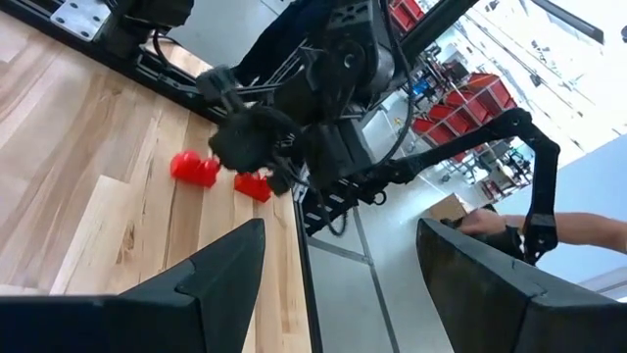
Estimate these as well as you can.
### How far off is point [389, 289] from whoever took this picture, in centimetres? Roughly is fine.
245 cm

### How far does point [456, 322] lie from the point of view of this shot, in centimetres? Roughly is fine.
8 cm

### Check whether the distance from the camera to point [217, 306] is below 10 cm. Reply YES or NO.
YES

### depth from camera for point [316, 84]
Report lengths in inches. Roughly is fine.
13 in

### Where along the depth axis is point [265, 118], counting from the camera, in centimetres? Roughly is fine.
35 cm

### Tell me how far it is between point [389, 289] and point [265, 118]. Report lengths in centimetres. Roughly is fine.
238 cm

